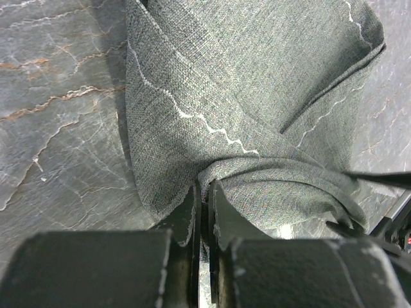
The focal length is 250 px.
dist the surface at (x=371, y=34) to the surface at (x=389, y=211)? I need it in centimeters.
32.6 cm
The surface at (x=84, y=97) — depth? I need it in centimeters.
12.1 cm
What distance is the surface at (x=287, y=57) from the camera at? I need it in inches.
7.5 in
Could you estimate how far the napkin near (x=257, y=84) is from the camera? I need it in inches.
6.9 in
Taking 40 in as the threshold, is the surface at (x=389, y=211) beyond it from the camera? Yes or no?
no
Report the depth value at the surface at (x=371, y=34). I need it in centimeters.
21.9 cm
